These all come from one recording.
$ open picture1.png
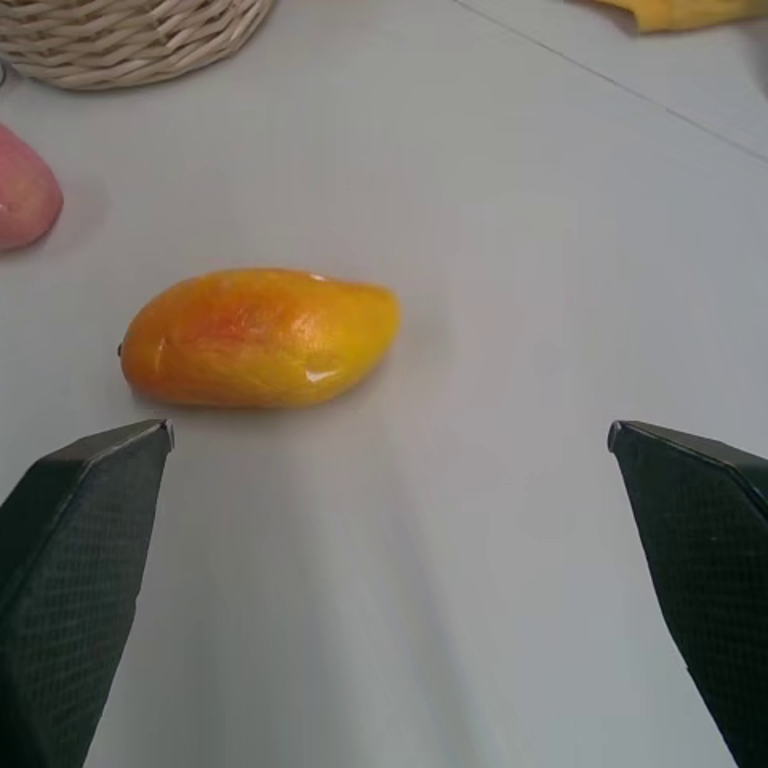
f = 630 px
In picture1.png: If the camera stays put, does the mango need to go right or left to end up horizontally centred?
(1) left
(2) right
2
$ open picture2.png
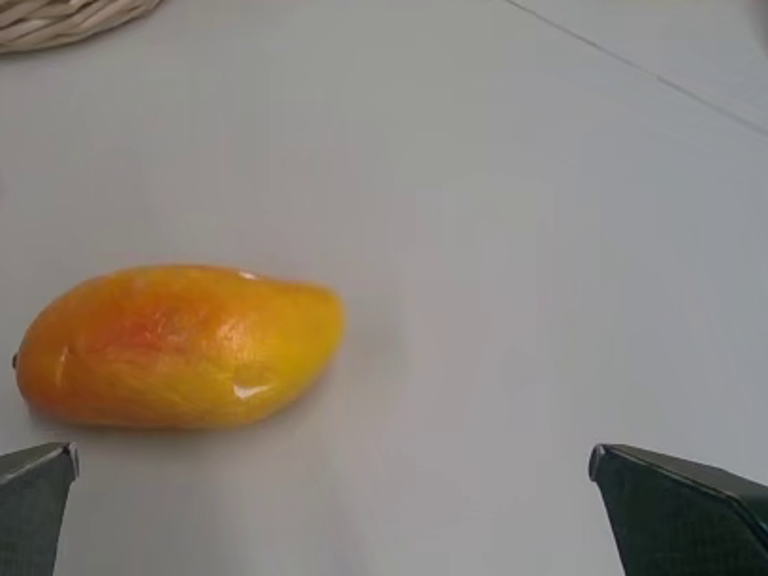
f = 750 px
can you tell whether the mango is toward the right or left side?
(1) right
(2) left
2
